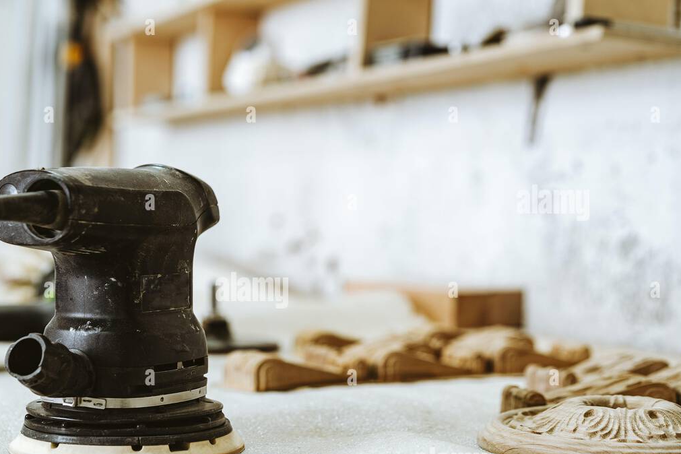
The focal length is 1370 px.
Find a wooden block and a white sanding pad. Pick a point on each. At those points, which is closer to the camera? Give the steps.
Wooden block: pixel (458, 305), depth: about 128.0 cm
White sanding pad: pixel (124, 452), depth: about 75.2 cm
Comparison: 75.2 < 128.0
Answer: white sanding pad
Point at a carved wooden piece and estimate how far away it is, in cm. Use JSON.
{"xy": [589, 389], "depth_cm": 87.2}
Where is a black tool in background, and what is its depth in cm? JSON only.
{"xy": [225, 335], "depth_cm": 116.5}
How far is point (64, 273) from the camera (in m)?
0.772
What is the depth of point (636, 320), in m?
1.235
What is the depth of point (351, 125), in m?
1.639
